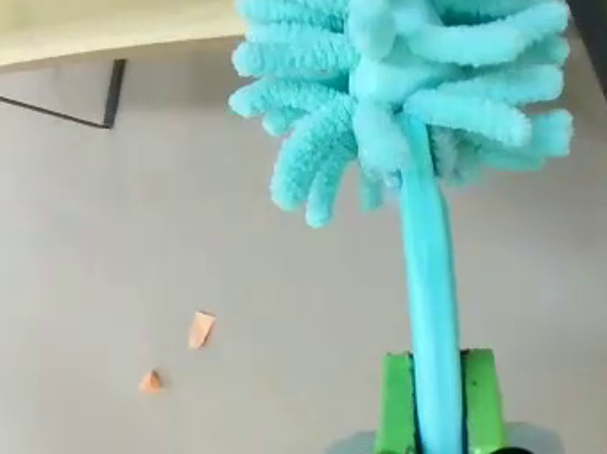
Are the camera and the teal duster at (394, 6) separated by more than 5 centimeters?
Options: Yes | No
Yes
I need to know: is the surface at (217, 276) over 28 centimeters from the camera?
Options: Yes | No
Yes
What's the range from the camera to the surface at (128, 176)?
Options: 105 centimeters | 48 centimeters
48 centimeters
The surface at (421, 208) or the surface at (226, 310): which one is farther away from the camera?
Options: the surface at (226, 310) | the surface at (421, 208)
the surface at (226, 310)
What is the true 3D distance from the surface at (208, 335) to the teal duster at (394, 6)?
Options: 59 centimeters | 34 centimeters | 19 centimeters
34 centimeters
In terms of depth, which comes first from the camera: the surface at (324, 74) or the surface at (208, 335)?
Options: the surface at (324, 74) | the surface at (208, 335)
the surface at (324, 74)
